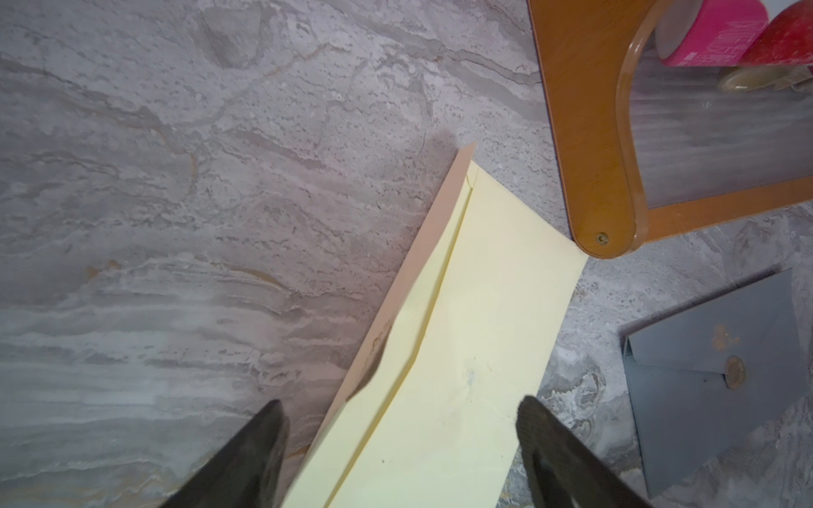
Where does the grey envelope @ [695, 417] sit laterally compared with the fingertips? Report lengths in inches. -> Roughly 8.7 inches right for the grey envelope @ [695, 417].
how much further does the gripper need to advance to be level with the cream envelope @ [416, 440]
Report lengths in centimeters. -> About 2.7 centimeters.
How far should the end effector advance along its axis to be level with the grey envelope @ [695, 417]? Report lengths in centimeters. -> Roughly 7.6 centimeters.
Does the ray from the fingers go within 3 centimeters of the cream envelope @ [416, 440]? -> No
